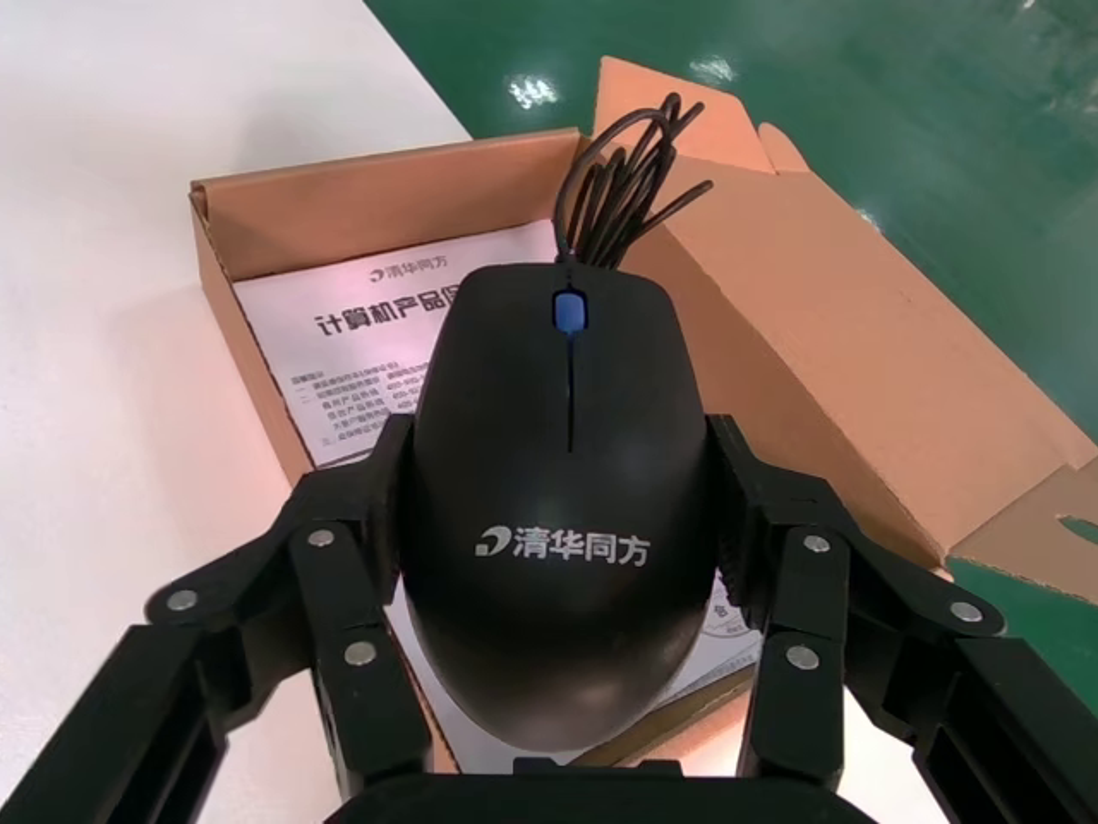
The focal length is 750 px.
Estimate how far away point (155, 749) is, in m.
0.081
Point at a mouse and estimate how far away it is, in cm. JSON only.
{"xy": [560, 498], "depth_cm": 12.4}
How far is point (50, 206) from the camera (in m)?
0.305
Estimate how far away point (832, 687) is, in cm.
8.7
